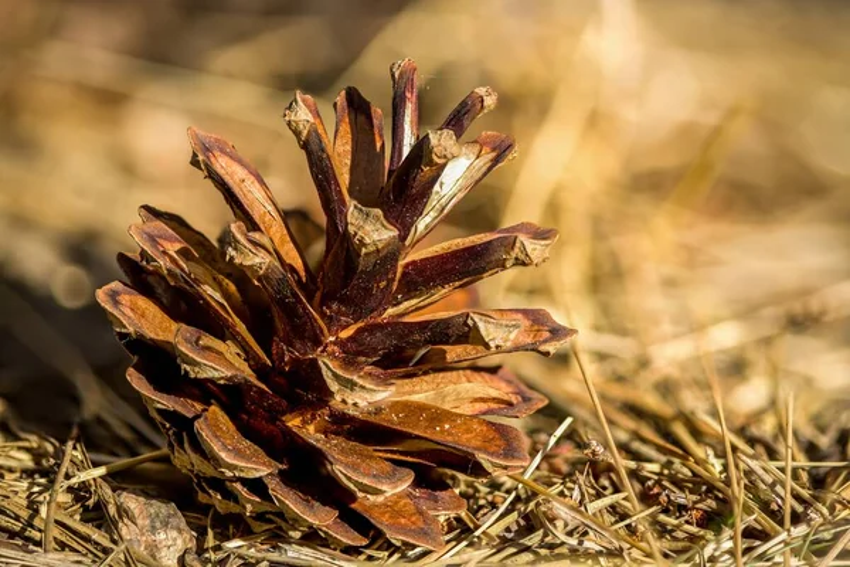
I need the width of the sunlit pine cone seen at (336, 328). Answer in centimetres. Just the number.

4.6

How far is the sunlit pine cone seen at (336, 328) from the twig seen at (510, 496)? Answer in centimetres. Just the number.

2.8

